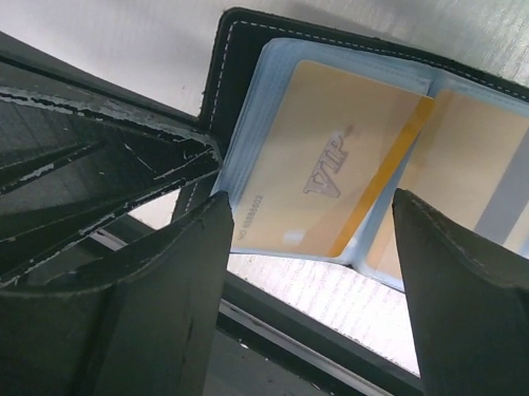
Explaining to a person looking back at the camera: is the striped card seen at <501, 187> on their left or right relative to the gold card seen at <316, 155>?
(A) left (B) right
A
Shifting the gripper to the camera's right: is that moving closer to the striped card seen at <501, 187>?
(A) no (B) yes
B
